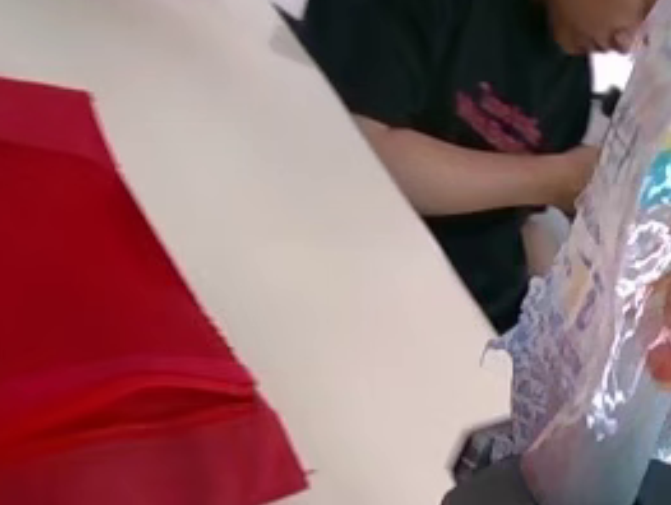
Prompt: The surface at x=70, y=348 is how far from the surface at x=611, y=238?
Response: 23.3 cm

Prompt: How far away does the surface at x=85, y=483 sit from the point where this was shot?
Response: 26.4 cm

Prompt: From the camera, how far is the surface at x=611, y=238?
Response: 8.6 cm

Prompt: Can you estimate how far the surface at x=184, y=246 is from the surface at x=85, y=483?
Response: 16.0 cm

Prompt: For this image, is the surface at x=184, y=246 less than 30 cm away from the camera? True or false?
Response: false

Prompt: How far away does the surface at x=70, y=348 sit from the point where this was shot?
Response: 29.6 cm

